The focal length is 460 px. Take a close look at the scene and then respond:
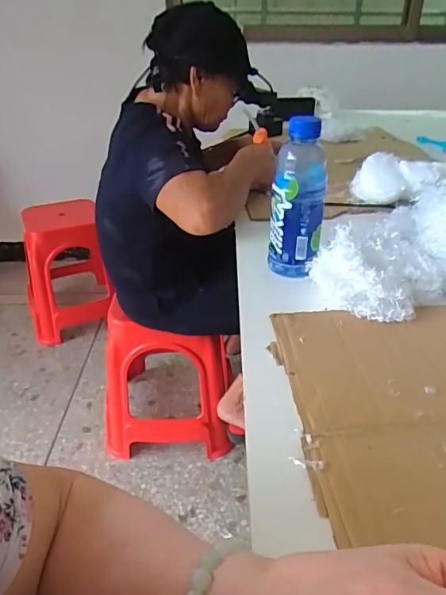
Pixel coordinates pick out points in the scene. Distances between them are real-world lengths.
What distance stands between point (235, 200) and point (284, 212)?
146 mm

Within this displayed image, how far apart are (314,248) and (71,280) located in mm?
1853

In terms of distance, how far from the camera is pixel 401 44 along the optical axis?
234.7 cm

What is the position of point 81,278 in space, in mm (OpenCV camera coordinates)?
(-705, -93, 2296)

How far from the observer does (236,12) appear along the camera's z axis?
2547mm

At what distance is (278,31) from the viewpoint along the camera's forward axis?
2.290 m

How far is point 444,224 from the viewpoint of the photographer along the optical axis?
642 mm

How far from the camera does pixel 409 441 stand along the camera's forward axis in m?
0.407

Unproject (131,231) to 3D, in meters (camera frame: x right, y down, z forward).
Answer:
(-0.202, -0.146, 1.015)

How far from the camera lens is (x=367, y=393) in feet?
1.500

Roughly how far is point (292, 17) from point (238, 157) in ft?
6.734

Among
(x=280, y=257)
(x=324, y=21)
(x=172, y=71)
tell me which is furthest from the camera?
(x=324, y=21)

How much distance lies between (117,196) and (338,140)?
786 millimetres

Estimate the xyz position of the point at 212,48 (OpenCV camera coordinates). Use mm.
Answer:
(-24, -554, 1027)

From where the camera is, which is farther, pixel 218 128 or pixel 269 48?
pixel 269 48

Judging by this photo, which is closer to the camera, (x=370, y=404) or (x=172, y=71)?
(x=370, y=404)

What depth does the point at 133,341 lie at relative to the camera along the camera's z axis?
1.214 metres

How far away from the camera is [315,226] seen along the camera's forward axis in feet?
2.103

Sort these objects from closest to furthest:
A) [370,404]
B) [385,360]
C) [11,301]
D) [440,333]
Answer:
[370,404]
[385,360]
[440,333]
[11,301]

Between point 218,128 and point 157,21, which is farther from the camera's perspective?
point 218,128

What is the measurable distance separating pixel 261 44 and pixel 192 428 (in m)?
1.905

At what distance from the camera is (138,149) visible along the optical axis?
0.871 meters

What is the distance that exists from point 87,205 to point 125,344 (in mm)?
892
